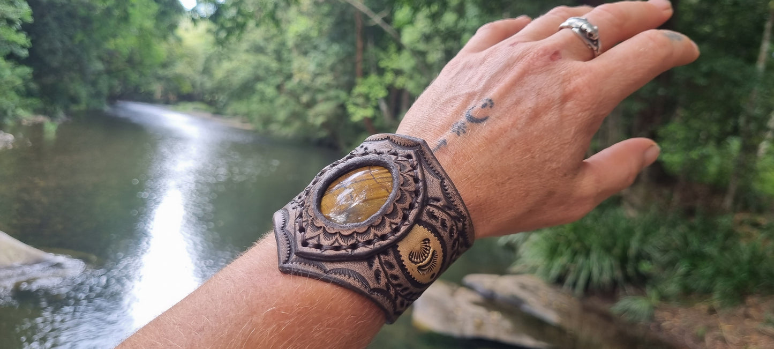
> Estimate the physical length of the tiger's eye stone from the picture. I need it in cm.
3.4 cm
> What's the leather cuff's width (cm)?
7.2 cm
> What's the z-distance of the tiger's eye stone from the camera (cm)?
21.8 cm
